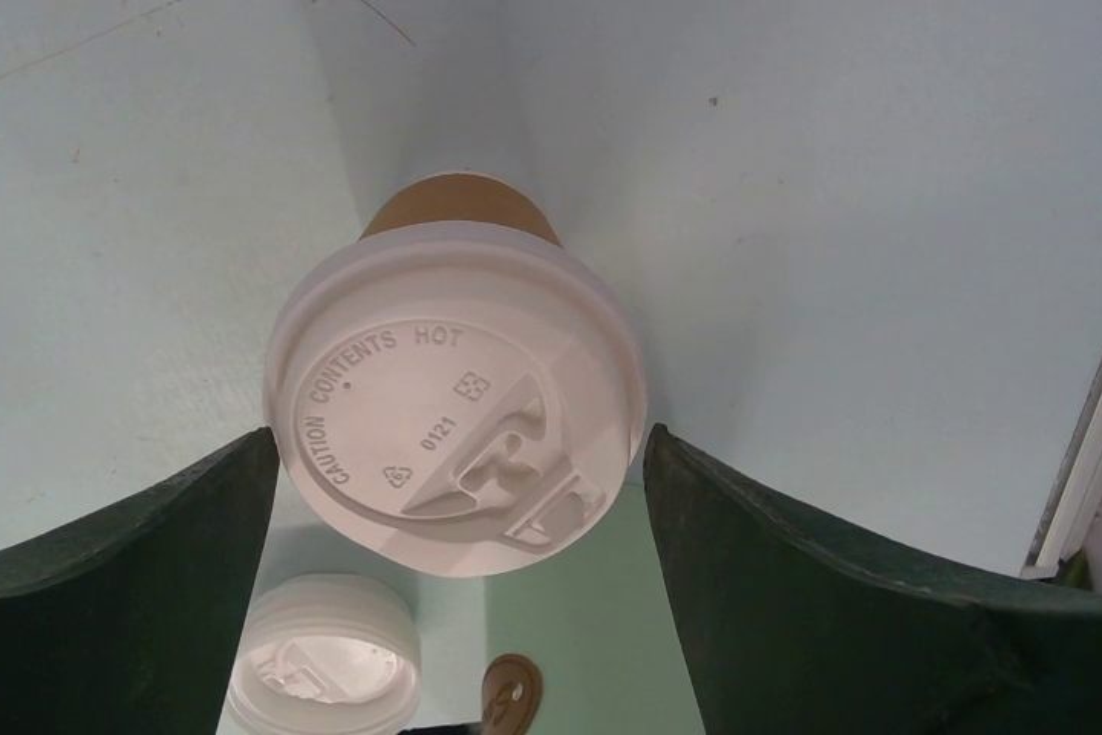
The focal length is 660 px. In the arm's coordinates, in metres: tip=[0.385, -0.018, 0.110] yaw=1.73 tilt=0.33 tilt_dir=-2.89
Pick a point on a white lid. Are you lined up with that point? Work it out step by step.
White lid: at (453, 398)
Going straight down, the gripper lands at: (457, 442)
Gap right in the image ≈ 0.000 m
Gap up in the image ≈ 0.013 m
Image right, in the arm's axes = (cos(yaw), sin(yaw)) = (cos(1.73), sin(1.73)) = (-0.159, 0.987)
Image up, in the arm's axes = (-sin(yaw), cos(yaw)) = (-0.987, -0.159)
Move = gap right * image right + gap up * image up = 0.000 * (-0.159, 0.987) + 0.013 * (-0.987, -0.159) = (-0.013, -0.002) m
New position = tip + move = (0.385, -0.018) + (-0.013, -0.002) = (0.372, -0.020) m
Distance to move = sqrt((-0.013)^2 + (-0.002)^2) = 0.013 m
Lined up (within 0.02 m)? 0.013 < 0.02, so yes
